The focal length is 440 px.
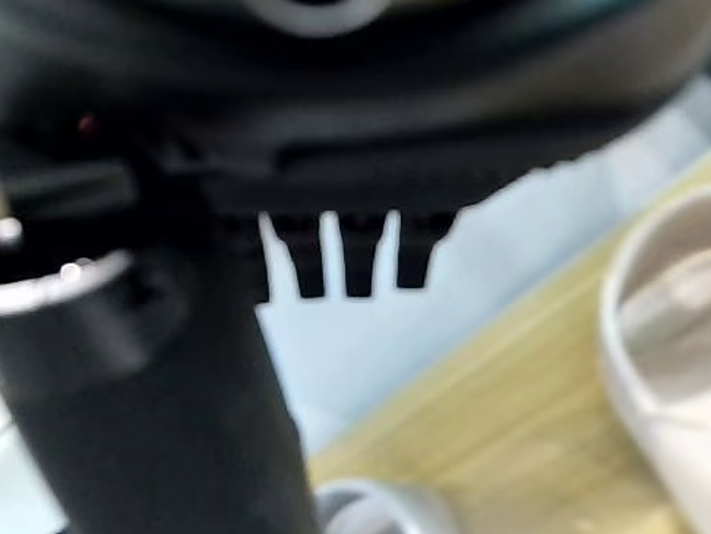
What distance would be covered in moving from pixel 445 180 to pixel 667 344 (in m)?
0.18

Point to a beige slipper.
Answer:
(708, 367)

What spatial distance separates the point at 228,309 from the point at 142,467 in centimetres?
2.5

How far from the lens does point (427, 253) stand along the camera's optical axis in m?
0.12

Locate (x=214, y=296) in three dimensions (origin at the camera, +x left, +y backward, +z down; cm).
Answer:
(2.0, -6.3, 0.4)

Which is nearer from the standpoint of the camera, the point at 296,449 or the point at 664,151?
the point at 296,449

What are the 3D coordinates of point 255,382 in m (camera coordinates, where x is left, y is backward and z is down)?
(0.016, -0.070, 0.019)

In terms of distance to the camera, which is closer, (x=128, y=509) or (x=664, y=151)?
(x=128, y=509)

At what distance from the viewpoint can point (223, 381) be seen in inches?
2.54

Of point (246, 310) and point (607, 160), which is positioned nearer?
point (246, 310)

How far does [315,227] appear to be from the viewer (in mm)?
112

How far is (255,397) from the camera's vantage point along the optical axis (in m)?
0.07

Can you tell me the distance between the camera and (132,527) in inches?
2.51

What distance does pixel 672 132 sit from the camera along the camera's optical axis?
12.59 inches

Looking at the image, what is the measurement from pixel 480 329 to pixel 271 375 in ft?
0.94

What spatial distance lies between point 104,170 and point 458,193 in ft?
0.15

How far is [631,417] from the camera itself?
0.17 meters

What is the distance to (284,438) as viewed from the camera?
7.6 cm
